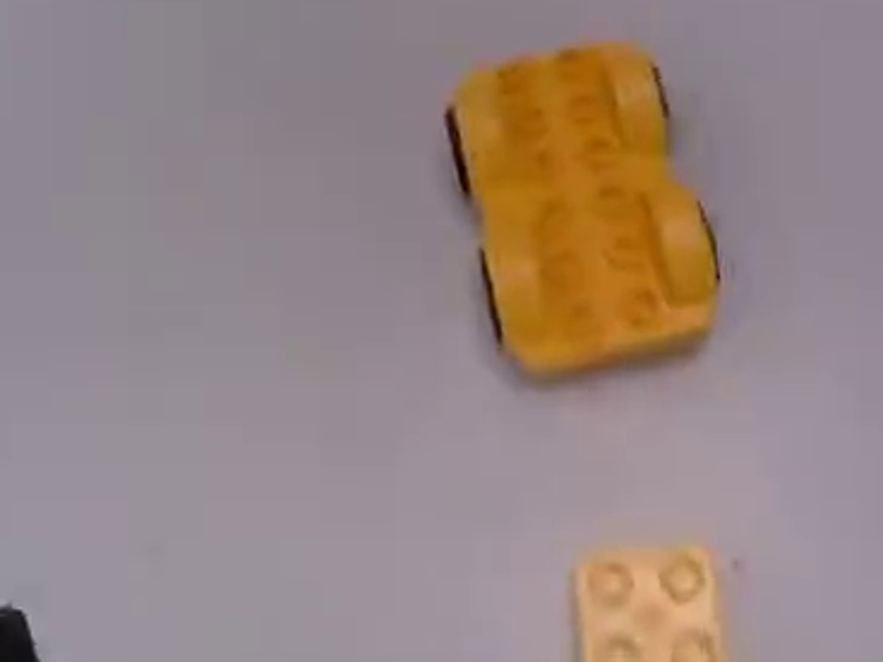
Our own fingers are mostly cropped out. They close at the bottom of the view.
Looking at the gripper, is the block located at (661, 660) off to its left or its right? Right!
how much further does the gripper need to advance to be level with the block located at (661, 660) 8.3 cm from the fingertips.
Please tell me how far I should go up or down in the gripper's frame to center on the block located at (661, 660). It's 8.7 cm down in the gripper's frame.
